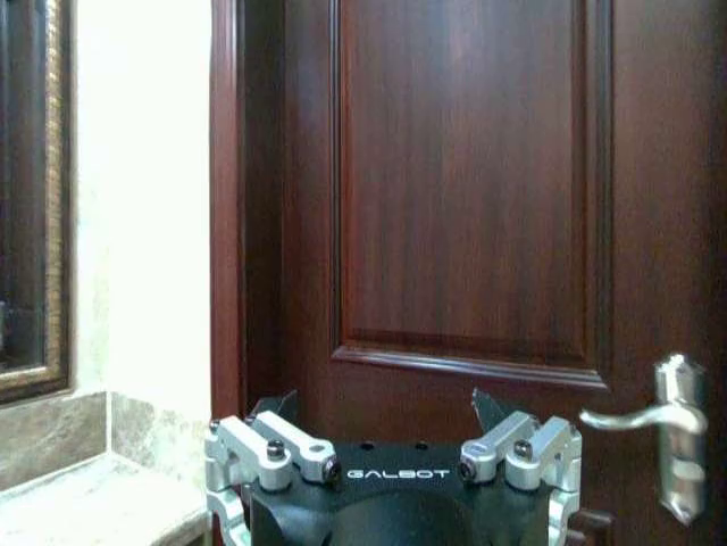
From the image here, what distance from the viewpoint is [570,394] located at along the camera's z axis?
0.503 metres

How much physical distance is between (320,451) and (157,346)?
80.9 cm

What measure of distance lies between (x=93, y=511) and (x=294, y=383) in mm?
391

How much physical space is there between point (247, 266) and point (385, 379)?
0.963 feet

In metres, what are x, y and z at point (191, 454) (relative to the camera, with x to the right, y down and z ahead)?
(-0.342, 0.257, 0.723)

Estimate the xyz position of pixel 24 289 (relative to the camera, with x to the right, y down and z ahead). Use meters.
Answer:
(-0.692, 0.017, 0.751)

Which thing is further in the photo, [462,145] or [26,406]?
[26,406]

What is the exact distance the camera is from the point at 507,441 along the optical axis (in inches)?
5.68

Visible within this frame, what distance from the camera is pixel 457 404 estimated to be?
1.908ft

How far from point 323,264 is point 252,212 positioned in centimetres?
14.9

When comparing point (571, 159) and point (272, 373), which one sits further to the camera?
point (272, 373)

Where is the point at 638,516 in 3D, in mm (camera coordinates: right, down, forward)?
(342, 225, 465)

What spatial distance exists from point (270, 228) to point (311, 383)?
9.47 inches

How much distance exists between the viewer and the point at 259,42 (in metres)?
0.705

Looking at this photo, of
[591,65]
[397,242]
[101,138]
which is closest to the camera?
[591,65]

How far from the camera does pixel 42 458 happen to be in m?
0.770

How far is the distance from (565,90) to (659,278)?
0.218 metres

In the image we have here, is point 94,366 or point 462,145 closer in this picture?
point 462,145

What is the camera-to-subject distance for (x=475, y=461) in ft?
0.432

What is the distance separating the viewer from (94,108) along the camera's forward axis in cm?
89.0

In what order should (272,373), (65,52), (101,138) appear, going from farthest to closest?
1. (101,138)
2. (65,52)
3. (272,373)

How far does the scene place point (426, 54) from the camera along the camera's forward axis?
607mm

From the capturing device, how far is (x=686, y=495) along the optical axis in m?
0.437
